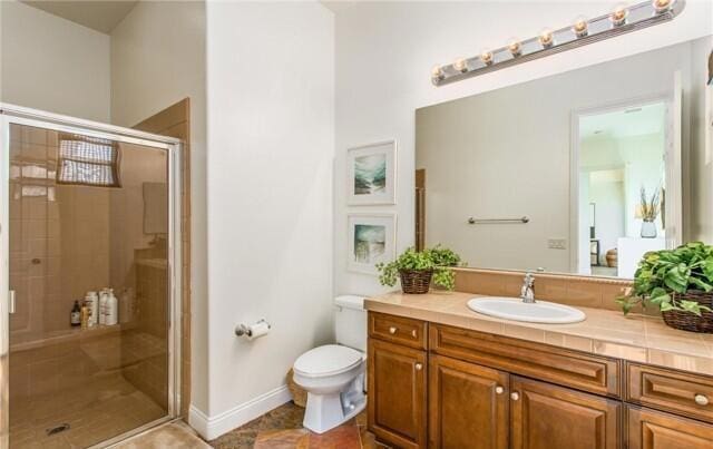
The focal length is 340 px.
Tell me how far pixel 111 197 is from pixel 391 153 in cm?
198

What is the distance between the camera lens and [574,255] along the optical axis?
179cm

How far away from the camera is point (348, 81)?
2.74 m

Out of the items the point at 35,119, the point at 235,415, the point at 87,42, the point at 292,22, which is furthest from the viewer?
the point at 87,42

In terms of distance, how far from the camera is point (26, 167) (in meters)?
1.92

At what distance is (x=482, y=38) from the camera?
81.4 inches

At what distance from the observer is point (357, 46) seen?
8.81ft

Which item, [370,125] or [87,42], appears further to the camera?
[87,42]

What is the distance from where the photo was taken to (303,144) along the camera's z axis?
2582 mm

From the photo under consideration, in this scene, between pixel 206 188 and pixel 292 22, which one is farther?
pixel 292 22

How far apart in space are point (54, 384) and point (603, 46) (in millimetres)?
3820

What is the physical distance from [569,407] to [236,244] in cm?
185

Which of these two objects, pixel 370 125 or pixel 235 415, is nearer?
pixel 235 415

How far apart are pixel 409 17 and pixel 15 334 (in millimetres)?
3233

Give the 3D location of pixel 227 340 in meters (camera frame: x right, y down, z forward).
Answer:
(-0.78, 0.70, 2.08)

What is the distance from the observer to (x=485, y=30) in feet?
6.75

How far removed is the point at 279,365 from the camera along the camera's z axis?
93.9 inches

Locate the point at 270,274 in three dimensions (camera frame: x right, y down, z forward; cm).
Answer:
(-59, 34, 234)

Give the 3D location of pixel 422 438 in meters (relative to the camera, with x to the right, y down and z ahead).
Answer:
(0.33, 1.05, 1.69)

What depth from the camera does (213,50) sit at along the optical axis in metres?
2.02

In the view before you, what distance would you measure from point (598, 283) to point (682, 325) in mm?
388

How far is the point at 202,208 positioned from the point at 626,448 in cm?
223

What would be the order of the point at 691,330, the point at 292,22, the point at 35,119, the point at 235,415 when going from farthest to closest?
the point at 292,22, the point at 235,415, the point at 35,119, the point at 691,330
